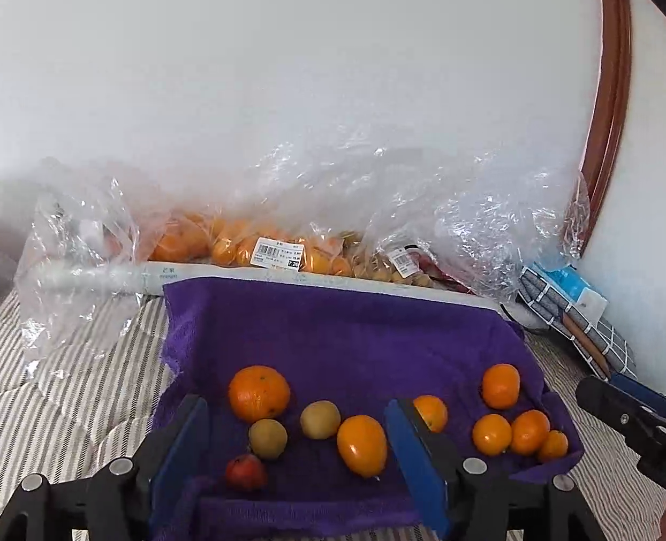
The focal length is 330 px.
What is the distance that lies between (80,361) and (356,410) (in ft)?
0.772

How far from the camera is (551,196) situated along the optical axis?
36.7 cm

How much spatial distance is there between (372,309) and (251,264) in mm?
149

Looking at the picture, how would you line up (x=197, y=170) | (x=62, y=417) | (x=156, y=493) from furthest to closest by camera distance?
(x=197, y=170), (x=62, y=417), (x=156, y=493)

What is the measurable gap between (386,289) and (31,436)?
363 millimetres

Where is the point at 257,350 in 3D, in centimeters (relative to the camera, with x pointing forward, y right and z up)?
(26.6, -6.3, -6.7)

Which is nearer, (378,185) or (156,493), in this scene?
(156,493)

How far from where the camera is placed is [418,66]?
0.384 meters

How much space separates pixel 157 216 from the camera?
296mm

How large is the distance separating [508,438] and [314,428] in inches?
6.31

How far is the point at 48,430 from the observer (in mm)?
146

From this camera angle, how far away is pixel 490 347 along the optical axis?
0.335m

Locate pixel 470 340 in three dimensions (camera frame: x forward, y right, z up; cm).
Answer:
(33.9, 15.4, -7.3)

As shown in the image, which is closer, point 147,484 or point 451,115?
point 147,484

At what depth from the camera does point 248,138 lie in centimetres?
38.8

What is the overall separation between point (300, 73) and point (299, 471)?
16.66 inches

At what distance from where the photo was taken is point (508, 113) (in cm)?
43.0

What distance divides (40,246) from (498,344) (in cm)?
48.0

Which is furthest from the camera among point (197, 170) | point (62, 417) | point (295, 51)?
point (197, 170)

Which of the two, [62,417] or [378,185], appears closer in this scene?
[62,417]

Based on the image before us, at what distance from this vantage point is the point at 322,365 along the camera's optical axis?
0.893ft

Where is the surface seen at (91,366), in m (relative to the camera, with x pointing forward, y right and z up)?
(0.208, -0.197, -0.073)

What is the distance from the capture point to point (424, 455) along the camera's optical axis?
0.077 metres
